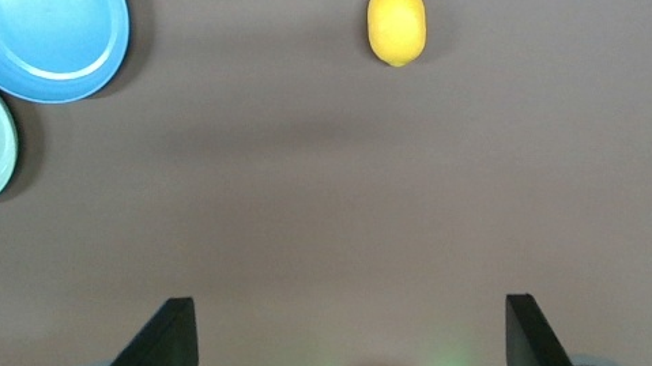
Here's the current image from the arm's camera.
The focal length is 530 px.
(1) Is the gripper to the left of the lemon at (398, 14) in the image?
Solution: Yes.
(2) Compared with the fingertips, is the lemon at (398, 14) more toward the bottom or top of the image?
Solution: Top.
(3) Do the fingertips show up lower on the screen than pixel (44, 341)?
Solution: No.
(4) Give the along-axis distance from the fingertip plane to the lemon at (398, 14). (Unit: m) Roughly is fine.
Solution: About 0.36 meters.
